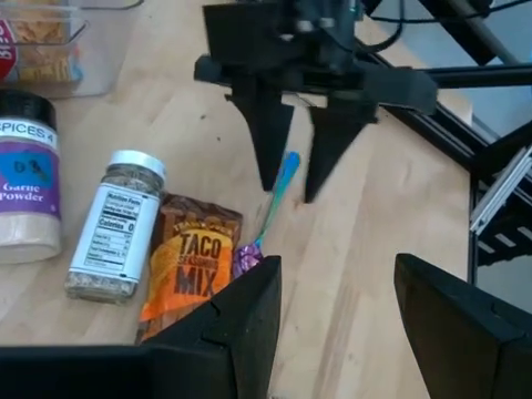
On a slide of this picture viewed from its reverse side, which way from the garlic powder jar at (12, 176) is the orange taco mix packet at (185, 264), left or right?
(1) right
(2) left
(2) left
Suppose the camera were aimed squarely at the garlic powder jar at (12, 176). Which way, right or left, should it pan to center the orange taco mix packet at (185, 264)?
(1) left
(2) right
(2) right
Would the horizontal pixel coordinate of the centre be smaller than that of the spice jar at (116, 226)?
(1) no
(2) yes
(1) no
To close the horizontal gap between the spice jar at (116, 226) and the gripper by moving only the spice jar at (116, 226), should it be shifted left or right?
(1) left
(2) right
(2) right
